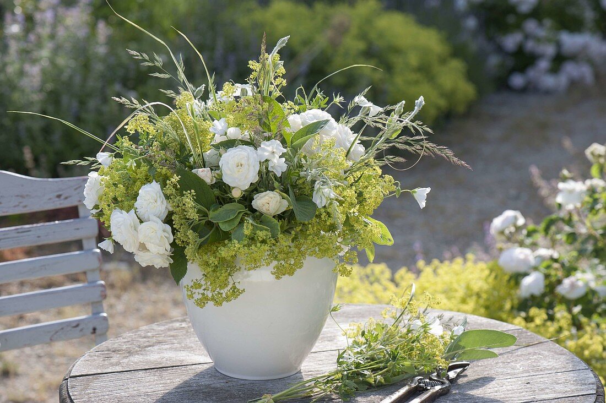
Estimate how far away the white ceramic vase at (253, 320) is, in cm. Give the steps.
Edges: (180, 284), (336, 283)
True span ≈ 20.6 cm
Span in the image = sqrt((336 - 180)^2 + (284 - 283)^2) = 156 px
Focal length ≈ 1500 px
Depth = focal length * true span / span in the image = 1500 * 20.6 / 156 = 198.1 cm
